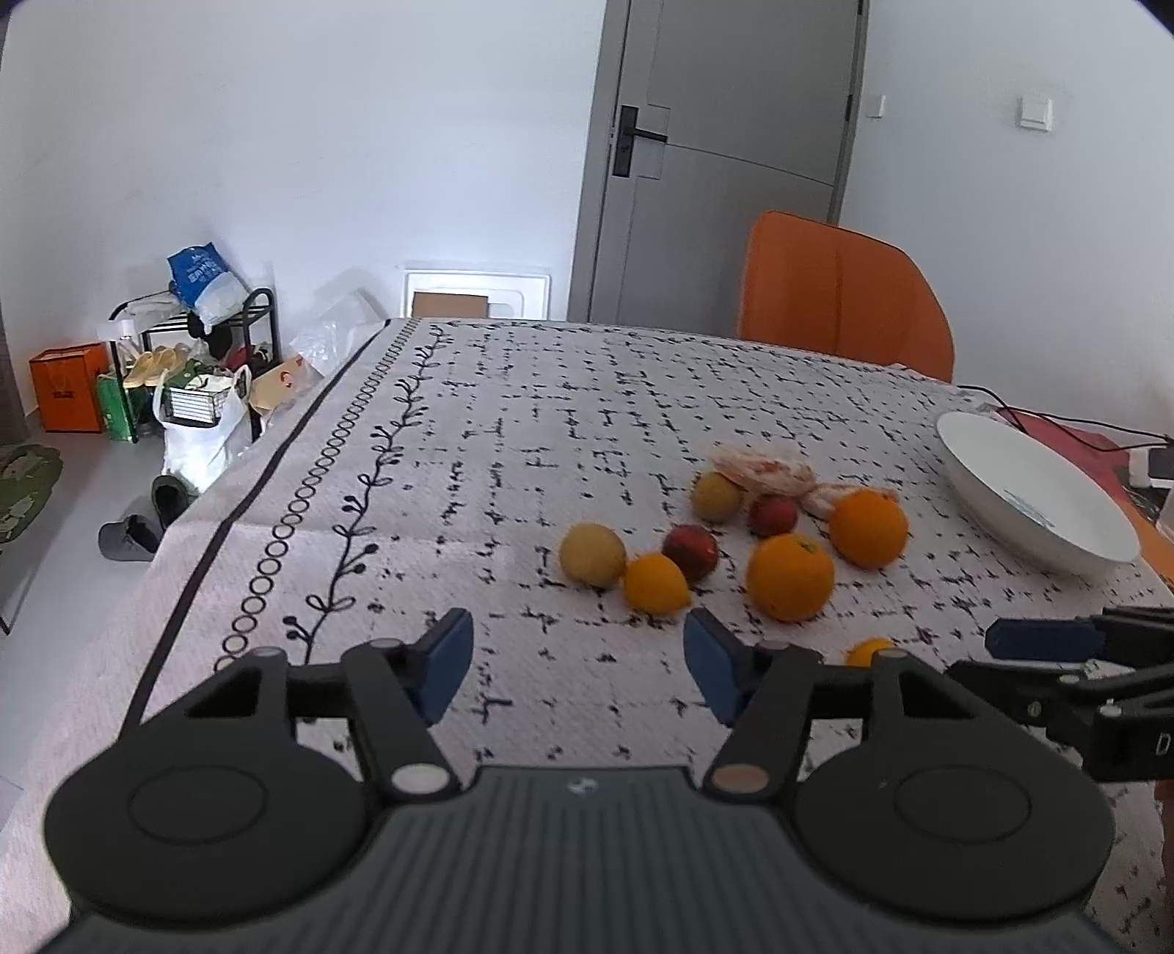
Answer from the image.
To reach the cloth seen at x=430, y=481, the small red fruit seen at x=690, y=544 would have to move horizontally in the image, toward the left.
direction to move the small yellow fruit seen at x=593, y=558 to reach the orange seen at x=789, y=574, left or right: right
